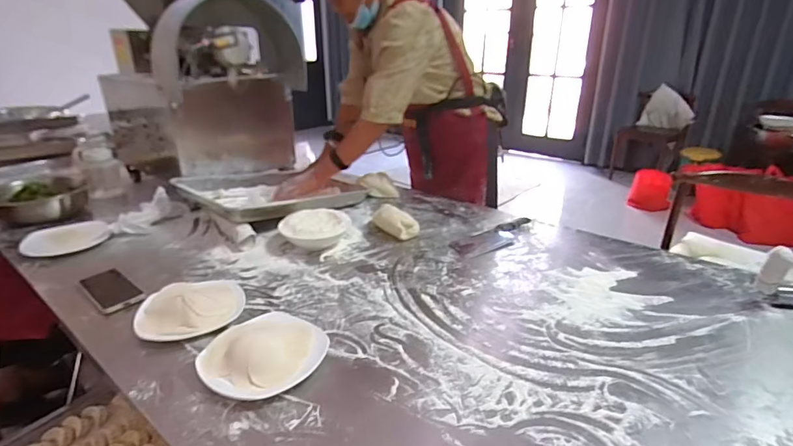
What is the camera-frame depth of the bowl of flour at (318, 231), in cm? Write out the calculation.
Edge pixels: (277, 230), (351, 224)
True span across the view ≈ 18.2 cm
Span in pixels = sqrt((351 - 277)^2 + (230 - 224)^2) = 74 px
Focal length ≈ 430 px
Depth = focal length * true span / span in pixels = 430 * 18.2 / 74 = 105.8 cm
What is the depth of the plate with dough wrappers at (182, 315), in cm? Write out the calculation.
Edge pixels: (134, 315), (244, 309)
True span across the view ≈ 19.9 cm
Span in pixels = sqrt((244 - 134)^2 + (315 - 309)^2) = 110 px
Depth = focal length * true span / span in pixels = 430 * 19.9 / 110 = 77.8 cm
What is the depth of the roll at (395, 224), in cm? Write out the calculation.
Edge pixels: (375, 210), (418, 234)
True span across the view ≈ 12.8 cm
Span in pixels = sqrt((418 - 375)^2 + (234 - 210)^2) = 49 px
Depth = focal length * true span / span in pixels = 430 * 12.8 / 49 = 112.3 cm
